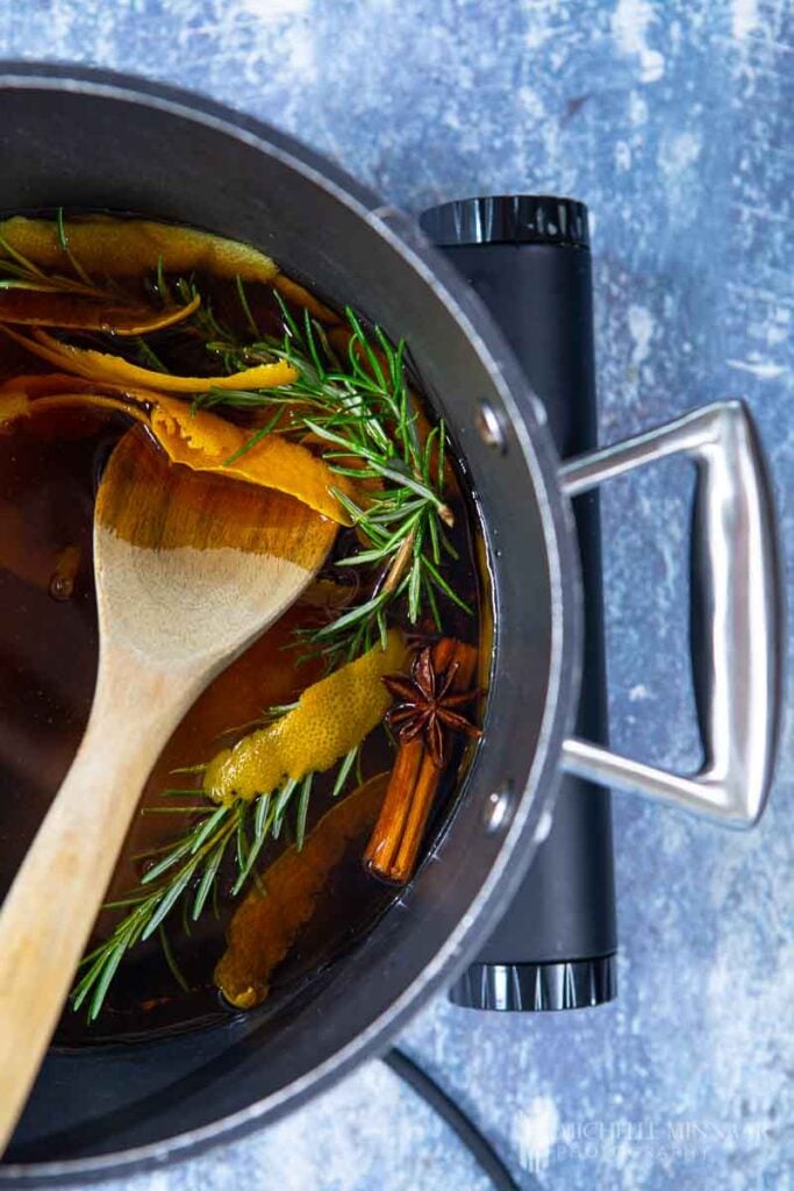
For my lab report, what is the width of the star anise?
[A] 5 cm [B] 3 cm [C] 2 cm
B
what is distance between the cinnamon stick at (412, 785) and the curled citrus peel at (291, 897)
[A] 9 cm [B] 17 cm [C] 5 cm
C
Is the stainless steel handle at (716, 615) small enough across to fit a 10 cm opening?
[A] No [B] Yes
B
